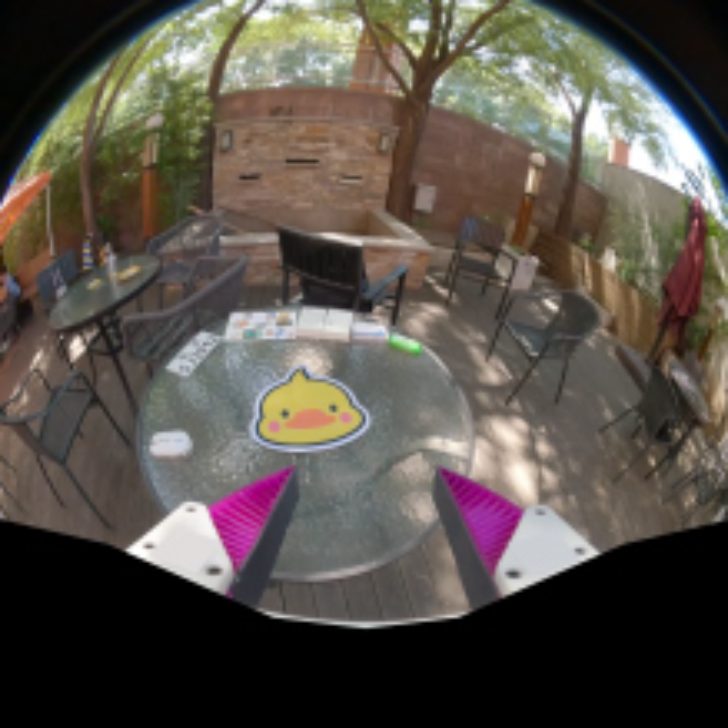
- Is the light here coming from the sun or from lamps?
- It is daylight, with sun filtering through the trees and leaving dappled shade on the ground.
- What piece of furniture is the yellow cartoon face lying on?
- Table
- What's the z-distance of the spot @ <171, 440> from the camera? Use a full sentence.
- From where the picture was taken, the spot @ <171, 440> is about 0.46 m away.
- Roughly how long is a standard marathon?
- About 42 kilometres (26.2 miles)
- How far into the scene is the spot at <234, 234>, counting from the camera? Use a full sentence.
- The distance from the camera to the spot at <234, 234> is 3.12 m.
- How far away does the brick wall @ <310, 144> sit from the point where this was shot? Use a full sentence.
- Judging by eye, the brick wall @ <310, 144> is 3.10 m from the camera.
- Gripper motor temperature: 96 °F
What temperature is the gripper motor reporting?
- 96 °F
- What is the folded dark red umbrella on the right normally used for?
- It is opened up to give people shade from the sun.
